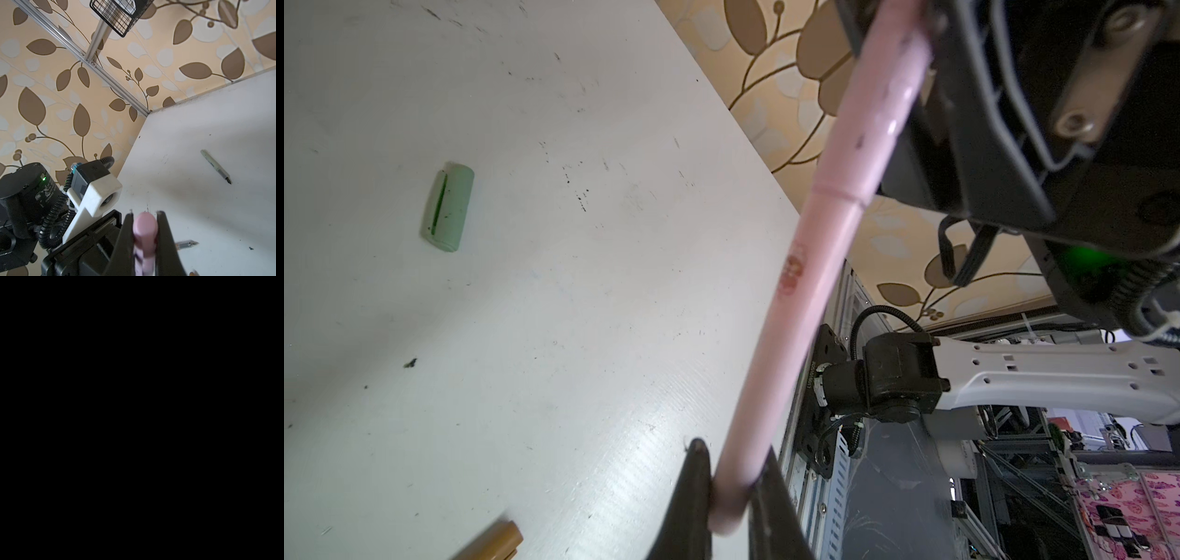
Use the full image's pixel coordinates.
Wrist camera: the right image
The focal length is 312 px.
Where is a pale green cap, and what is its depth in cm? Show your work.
Position in the image: (447, 209)
Edge pixels: (437, 247), (457, 163)
Size in the image = √((457 - 437)² + (247 - 163)²) = 86 px
Real size ≈ 5.8 cm
Distance from the camera = focal length × real size / size in the image = 312 × 5.8 / 86 = 21.0 cm
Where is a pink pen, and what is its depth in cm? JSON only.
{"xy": [808, 300], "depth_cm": 6.4}
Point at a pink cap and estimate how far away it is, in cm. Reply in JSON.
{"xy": [880, 106], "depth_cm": 5.9}
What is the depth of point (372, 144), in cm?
19.1
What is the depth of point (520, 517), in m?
0.184
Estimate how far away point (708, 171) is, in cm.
42.0
